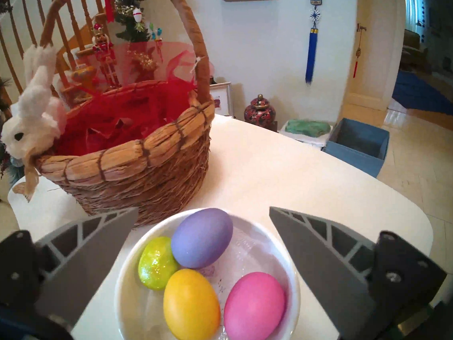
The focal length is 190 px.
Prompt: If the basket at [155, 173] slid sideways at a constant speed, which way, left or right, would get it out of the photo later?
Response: Right.

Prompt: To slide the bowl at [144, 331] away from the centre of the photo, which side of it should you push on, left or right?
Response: Right.

